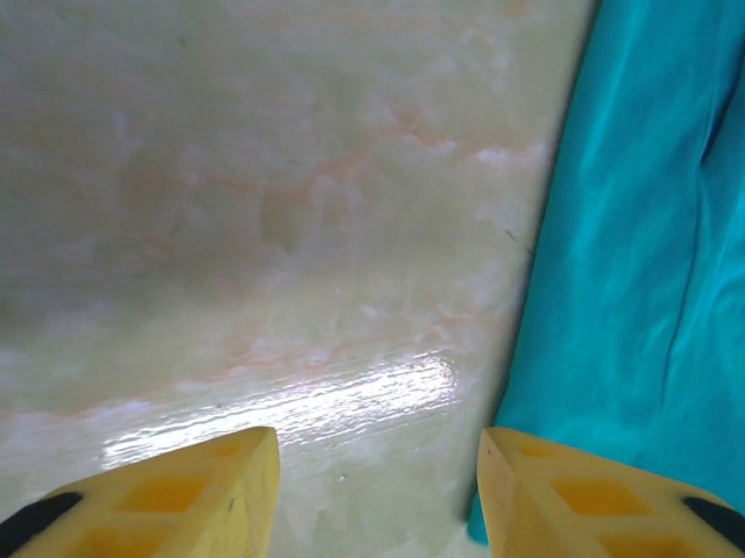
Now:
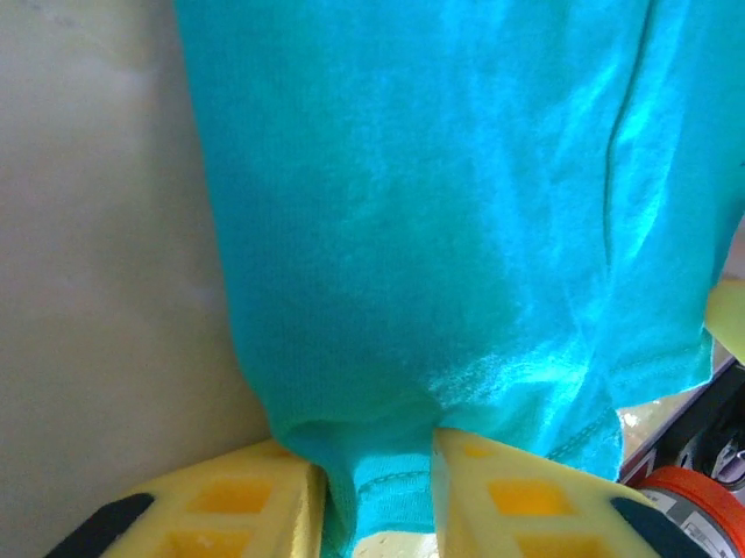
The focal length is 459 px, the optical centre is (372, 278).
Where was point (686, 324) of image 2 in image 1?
out of view
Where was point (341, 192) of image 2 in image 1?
[611, 325]
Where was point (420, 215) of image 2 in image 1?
[633, 338]
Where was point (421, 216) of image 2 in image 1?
[634, 338]
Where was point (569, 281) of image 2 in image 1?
[691, 385]
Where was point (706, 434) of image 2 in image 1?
out of view
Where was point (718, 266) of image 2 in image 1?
out of view
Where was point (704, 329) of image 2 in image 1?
out of view
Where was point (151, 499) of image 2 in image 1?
on the gripper
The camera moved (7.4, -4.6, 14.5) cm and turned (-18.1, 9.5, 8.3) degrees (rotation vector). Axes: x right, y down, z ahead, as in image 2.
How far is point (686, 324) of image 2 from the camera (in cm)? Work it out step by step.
Same point in image 1: out of view, so can't triangulate
Estimated depth ≈ 16.5 cm
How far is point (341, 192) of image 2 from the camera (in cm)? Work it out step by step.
Same point in image 1: (611, 325)
Lens distortion: small
Corrected for the turn = (611, 325) rotated by (18.1, -9.5, -8.3) degrees = (520, 152)
Disparity in x = 520 − 341 = 179 px
Pixels from centre = 520 − 372 = 148 px
Depth = (focal length × move right − pixels from centre × move ahead) / disparity = (459 × 7.4 − 148 × 14.5) / 179 = (3396.6 − 2146) / 179 = 1250.6 / 179 = 7.0 cm
